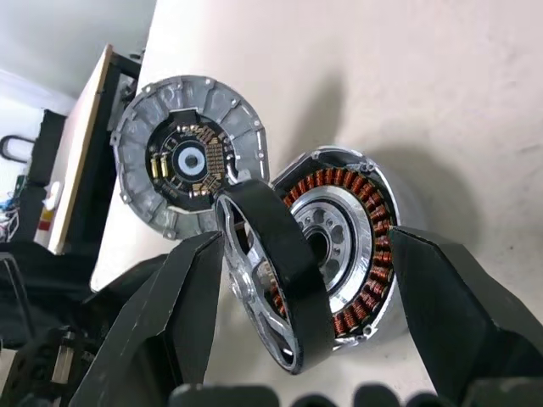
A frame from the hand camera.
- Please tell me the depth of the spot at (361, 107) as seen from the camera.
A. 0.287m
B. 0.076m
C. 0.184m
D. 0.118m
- C
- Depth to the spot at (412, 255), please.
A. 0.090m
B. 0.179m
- A
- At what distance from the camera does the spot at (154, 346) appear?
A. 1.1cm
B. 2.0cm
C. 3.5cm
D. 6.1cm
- D
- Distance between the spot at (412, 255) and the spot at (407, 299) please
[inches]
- 0.5in
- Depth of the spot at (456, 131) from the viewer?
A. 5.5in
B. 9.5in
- A
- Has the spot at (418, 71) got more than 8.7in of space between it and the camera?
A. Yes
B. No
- B
